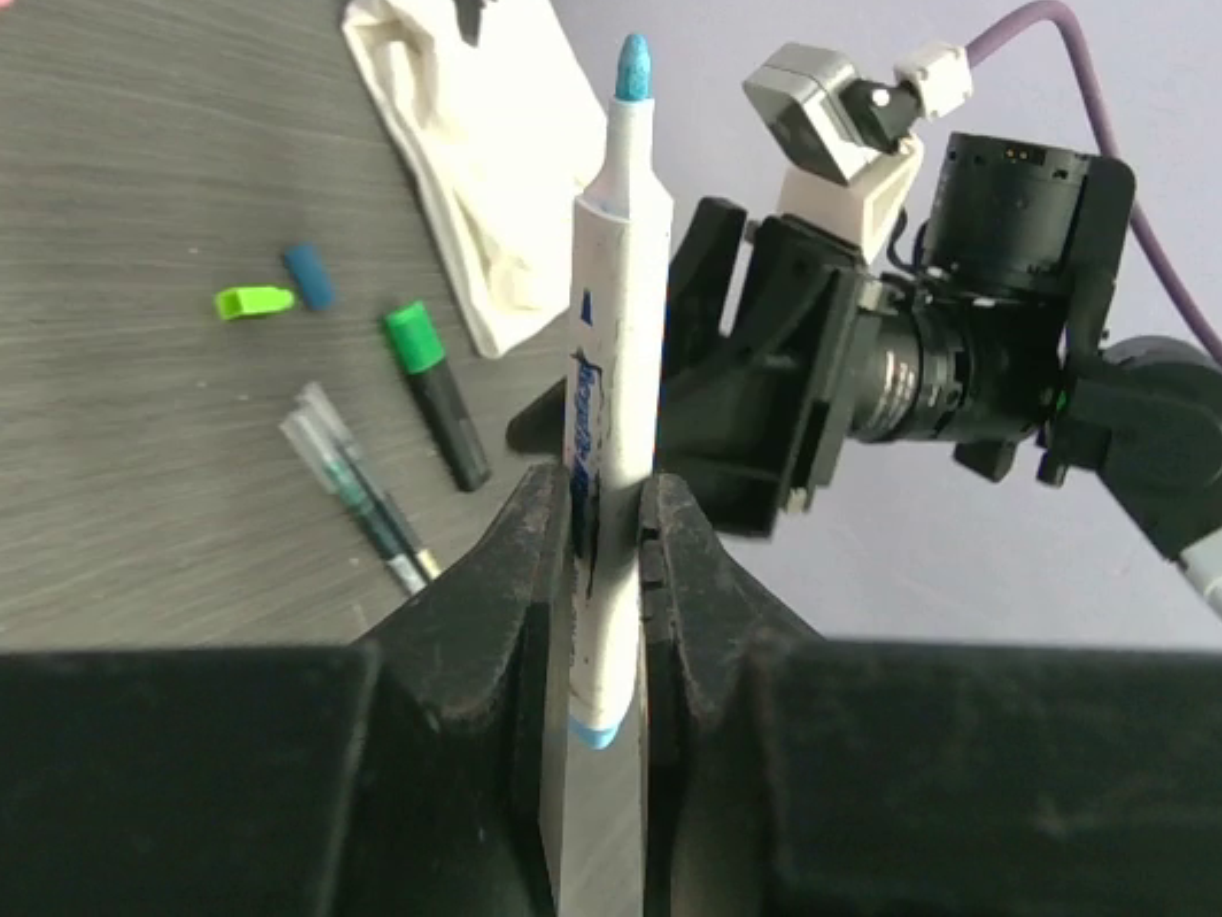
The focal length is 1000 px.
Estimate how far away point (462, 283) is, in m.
0.581
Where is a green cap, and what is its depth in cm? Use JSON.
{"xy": [410, 325], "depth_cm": 51.0}
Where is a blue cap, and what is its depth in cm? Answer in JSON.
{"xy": [302, 260], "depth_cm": 45.9}
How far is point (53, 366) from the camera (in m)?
0.341
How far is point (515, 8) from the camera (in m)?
0.679
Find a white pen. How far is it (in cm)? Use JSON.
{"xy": [625, 198], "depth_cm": 12.1}
